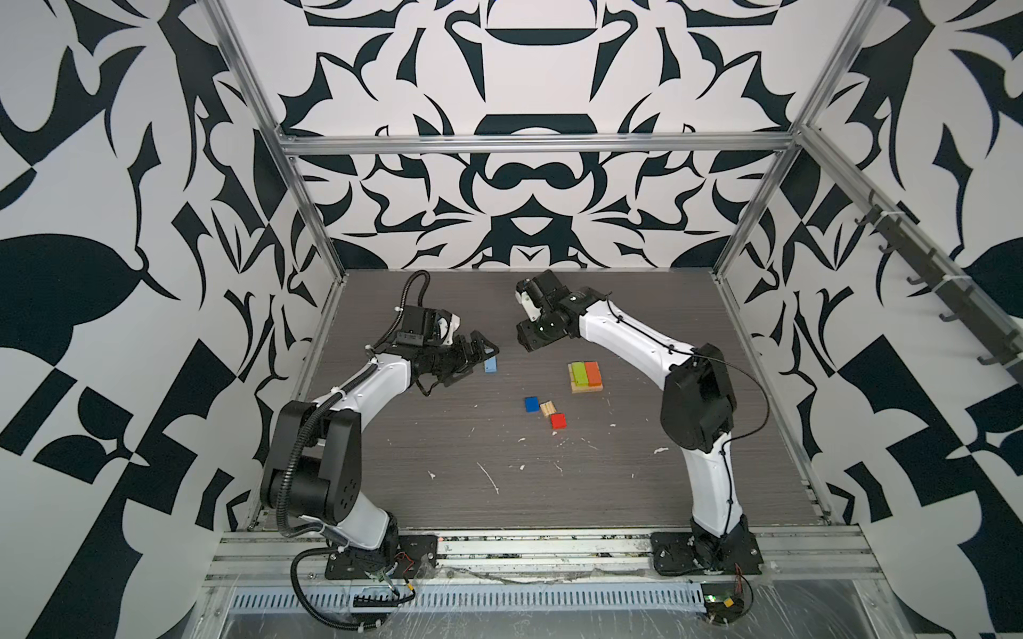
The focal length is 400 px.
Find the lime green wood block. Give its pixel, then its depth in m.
(578, 368), 0.992 m
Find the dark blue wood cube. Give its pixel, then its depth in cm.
(532, 404), 94.3 cm
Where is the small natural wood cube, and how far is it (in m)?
(548, 408), 0.935 m
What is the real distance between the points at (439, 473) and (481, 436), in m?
0.117
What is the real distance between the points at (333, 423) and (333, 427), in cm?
0.5
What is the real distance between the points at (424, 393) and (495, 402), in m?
0.255
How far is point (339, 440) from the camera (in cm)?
45.8
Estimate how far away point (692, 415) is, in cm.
53.1
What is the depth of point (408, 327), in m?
0.734
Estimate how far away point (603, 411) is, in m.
0.946
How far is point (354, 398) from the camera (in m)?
0.516
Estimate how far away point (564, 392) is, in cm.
97.6
